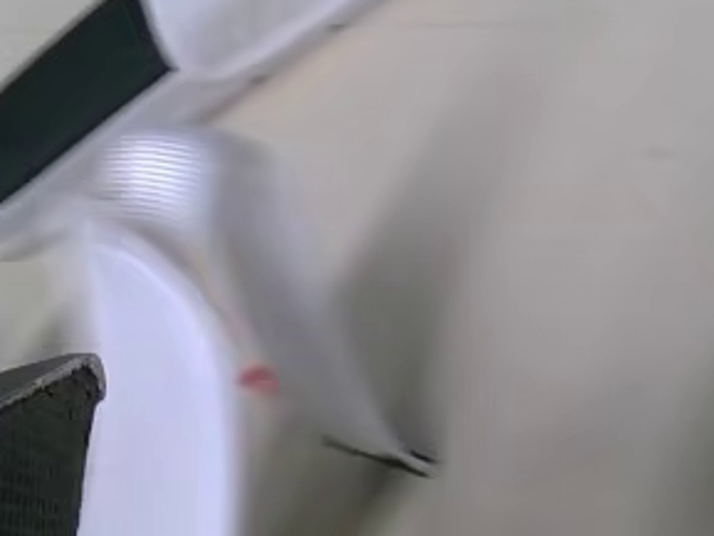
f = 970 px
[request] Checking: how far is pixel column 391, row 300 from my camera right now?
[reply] 24.0 cm
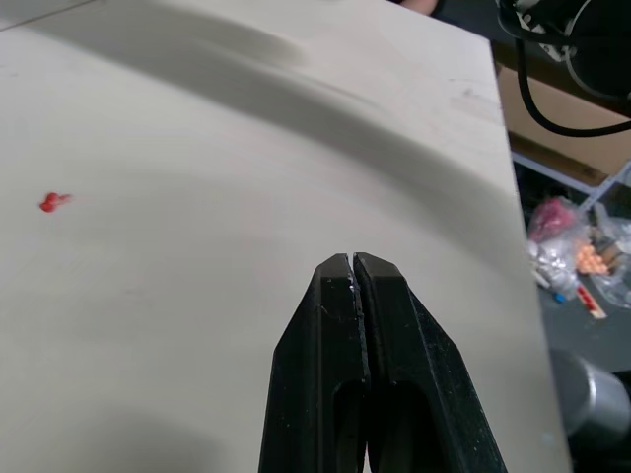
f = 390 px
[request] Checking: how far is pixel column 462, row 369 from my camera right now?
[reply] 6.3 cm
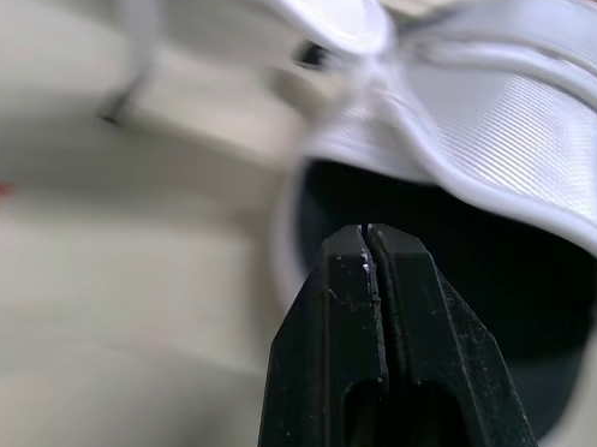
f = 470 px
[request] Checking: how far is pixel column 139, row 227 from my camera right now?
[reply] 14.1 cm
